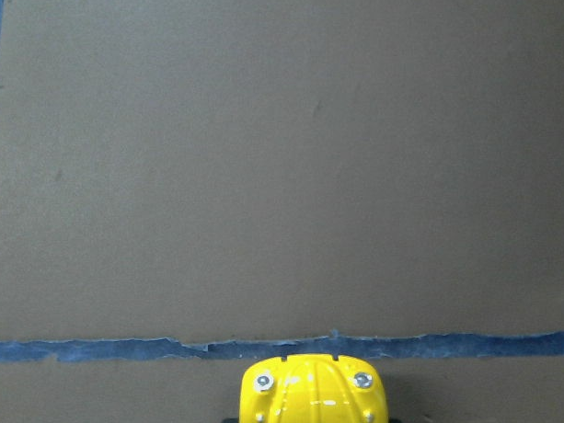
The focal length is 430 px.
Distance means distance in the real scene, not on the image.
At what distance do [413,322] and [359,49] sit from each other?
5.05 inches

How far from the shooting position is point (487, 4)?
205 mm

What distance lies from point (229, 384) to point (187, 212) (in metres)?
0.077

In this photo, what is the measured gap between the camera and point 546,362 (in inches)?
6.86

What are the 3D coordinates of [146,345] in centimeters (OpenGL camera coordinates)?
(-5.9, -5.8, -18.7)

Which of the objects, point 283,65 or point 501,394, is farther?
point 283,65

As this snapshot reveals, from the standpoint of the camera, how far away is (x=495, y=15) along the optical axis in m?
0.203

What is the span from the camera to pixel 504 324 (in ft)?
0.584

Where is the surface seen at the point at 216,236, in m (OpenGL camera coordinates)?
(-0.030, -0.011, -0.193)

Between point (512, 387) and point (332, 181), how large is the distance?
11.3cm

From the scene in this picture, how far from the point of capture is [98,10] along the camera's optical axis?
219mm

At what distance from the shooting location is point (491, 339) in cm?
17.7

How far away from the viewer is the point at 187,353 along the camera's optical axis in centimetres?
18.5

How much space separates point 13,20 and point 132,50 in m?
0.069

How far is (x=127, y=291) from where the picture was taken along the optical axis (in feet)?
0.629

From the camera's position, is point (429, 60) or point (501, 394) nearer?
point (501, 394)

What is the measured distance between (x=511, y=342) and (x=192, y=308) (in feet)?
0.443

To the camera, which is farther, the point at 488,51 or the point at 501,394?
the point at 488,51

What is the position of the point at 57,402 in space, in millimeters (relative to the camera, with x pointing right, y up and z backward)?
(-97, -83, -185)

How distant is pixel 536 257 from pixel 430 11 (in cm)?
12.4

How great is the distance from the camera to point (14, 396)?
0.187 metres
